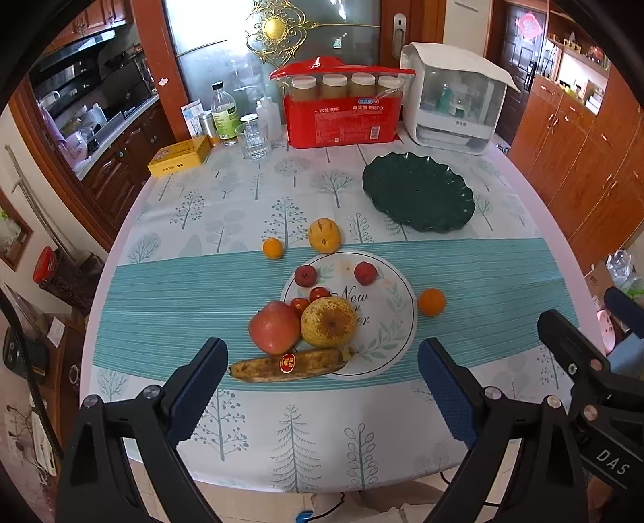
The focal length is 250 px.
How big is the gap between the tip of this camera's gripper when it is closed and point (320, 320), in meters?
0.153

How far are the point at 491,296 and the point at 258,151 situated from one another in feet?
1.964

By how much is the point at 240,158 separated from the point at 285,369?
1.743ft

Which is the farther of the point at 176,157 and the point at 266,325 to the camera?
the point at 176,157

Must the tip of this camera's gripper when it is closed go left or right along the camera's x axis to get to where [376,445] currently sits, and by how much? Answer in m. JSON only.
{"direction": "right", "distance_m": 0.070}

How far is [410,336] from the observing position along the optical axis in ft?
1.055

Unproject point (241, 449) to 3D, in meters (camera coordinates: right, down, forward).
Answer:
(-0.102, 0.229, 0.248)

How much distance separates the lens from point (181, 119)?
0.581m

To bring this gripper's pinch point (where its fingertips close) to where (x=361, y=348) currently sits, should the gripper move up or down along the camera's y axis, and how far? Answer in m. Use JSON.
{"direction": "down", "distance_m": 0.067}

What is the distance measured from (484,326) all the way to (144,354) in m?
0.545

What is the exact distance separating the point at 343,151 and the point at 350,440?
23.15 inches

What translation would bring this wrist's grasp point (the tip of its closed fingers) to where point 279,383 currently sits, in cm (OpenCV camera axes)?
(-5.3, 10.9, 16.7)

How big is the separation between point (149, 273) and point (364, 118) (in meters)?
0.578

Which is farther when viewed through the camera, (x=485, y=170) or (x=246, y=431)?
(x=485, y=170)

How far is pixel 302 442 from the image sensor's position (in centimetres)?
25.5

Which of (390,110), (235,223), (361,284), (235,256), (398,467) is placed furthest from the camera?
(390,110)

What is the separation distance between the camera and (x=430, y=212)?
0.430 metres

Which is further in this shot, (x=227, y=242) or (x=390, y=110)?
(x=390, y=110)

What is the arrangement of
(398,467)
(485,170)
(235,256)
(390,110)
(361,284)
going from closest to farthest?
(398,467) → (361,284) → (235,256) → (390,110) → (485,170)

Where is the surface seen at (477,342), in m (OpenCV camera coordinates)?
(0.234, 0.104, 0.305)

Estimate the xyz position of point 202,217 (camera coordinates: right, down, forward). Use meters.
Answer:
(-0.243, -0.113, 0.461)

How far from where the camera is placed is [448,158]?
1.777 ft

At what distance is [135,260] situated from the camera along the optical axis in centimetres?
41.6

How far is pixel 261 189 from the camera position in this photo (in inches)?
19.41

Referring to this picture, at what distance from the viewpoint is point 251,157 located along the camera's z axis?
561mm

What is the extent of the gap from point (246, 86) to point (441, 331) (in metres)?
0.788

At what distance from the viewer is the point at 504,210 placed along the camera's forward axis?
1.449 ft
